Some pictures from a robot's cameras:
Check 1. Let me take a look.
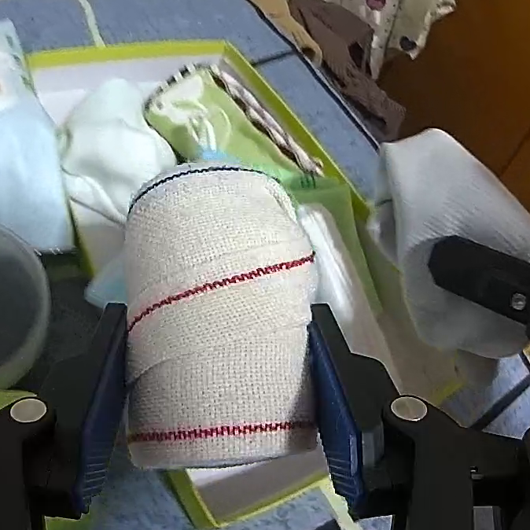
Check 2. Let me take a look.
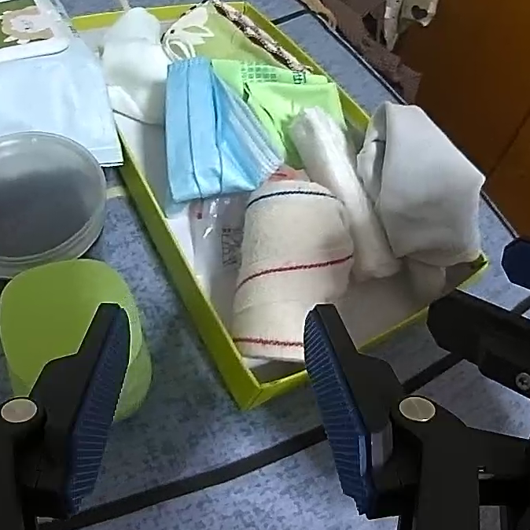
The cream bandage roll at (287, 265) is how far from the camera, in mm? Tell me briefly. Approximately 192 mm.
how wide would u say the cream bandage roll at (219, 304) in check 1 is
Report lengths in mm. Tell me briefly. Approximately 41 mm.
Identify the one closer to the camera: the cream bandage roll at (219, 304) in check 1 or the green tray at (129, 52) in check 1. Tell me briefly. The closer one is the cream bandage roll.
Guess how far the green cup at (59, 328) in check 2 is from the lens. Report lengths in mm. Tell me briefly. The depth is 150 mm.
